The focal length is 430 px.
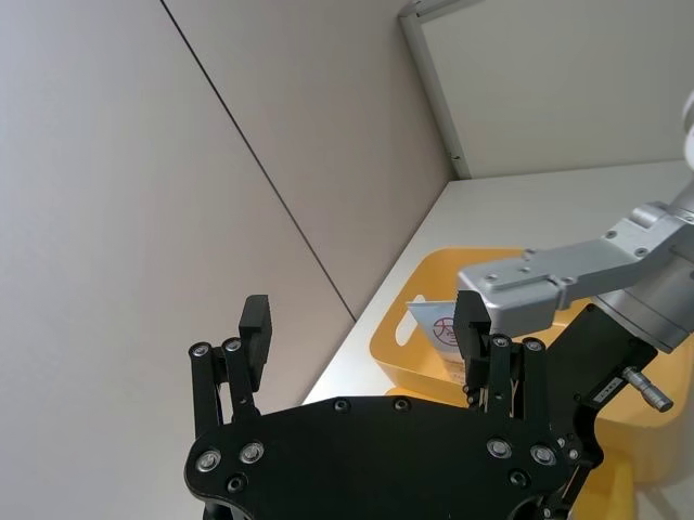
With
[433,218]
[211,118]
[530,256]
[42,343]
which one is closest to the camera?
[530,256]

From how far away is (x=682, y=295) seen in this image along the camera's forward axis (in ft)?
0.771

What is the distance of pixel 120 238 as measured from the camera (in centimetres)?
41.6

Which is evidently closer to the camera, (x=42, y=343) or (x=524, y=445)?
(x=524, y=445)

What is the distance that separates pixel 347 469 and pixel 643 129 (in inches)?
32.32

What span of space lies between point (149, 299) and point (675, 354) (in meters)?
0.564

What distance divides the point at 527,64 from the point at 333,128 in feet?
1.149

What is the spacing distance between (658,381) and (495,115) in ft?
1.778

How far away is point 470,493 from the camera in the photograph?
99 mm

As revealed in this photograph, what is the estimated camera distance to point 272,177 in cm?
56.6

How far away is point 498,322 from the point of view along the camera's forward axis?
209mm

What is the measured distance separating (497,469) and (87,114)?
43.4cm

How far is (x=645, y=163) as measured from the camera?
0.747m

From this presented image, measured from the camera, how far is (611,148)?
0.751 metres

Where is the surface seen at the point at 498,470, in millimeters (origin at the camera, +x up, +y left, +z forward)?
(-51, -37, 103)

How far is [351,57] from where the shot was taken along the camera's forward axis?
664 millimetres

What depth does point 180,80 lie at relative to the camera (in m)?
0.452

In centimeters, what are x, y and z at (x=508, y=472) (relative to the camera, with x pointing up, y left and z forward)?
(-5.2, -3.9, 10.3)

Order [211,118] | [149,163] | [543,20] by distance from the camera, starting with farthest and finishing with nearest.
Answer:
[543,20]
[211,118]
[149,163]

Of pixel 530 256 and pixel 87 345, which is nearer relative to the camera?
pixel 530 256

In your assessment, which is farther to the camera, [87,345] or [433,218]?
[433,218]

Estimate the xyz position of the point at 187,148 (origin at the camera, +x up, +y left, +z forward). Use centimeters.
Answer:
(12.3, 17.5, 46.6)

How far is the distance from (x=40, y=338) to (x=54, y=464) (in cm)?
11.5
